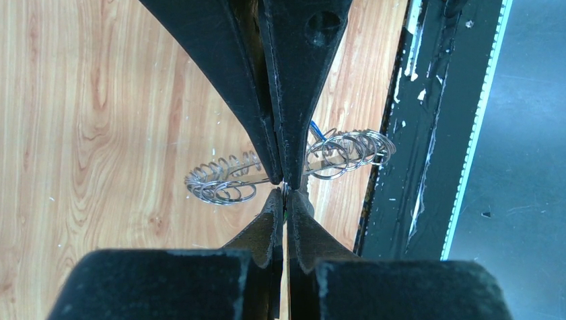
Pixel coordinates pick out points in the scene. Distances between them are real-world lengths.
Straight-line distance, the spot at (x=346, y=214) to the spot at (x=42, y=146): 41cm.
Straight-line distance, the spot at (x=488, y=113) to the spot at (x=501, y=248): 20cm.
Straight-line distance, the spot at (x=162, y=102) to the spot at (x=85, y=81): 10cm.
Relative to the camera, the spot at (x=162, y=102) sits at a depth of 37cm.
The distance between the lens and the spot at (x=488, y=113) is 39cm.
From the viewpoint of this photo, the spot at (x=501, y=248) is 42cm away.
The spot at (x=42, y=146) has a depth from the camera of 37cm.
